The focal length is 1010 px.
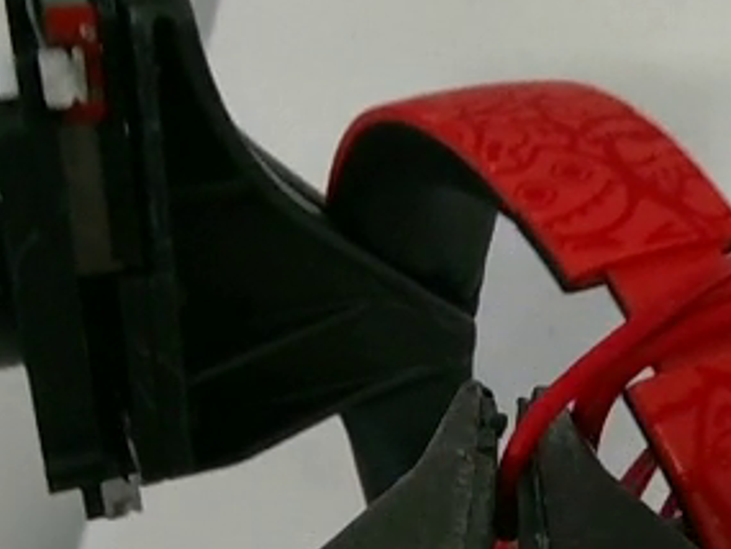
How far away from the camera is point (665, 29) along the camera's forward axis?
0.393 metres

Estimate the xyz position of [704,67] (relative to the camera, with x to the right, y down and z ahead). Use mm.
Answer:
(132, -80, 374)

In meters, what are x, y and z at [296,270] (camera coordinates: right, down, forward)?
(-0.013, -0.001, 0.209)

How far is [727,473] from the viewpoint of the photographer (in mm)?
122

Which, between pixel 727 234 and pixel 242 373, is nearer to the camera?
pixel 727 234

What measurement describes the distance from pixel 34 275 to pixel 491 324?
0.934 feet

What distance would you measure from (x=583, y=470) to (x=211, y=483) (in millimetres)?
507

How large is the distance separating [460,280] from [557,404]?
0.106m

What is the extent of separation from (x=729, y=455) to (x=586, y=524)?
43 mm

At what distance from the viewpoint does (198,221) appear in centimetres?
19.3

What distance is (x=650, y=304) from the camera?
5.17 inches

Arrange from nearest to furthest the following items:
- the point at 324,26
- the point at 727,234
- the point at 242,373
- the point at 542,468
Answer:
the point at 542,468 → the point at 727,234 → the point at 242,373 → the point at 324,26

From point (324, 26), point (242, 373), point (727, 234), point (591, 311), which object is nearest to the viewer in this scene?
point (727, 234)

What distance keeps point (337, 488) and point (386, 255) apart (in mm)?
302

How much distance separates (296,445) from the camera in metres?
0.535

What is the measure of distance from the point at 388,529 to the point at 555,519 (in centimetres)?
1.5

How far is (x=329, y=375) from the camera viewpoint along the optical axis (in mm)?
224

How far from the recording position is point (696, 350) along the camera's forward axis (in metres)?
0.130

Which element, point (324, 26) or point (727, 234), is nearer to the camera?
point (727, 234)

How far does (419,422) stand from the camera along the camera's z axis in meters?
0.238

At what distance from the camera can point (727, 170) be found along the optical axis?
0.359 metres

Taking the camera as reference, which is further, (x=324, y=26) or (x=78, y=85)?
(x=324, y=26)

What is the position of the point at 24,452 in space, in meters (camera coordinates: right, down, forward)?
(-0.246, 0.130, 0.781)
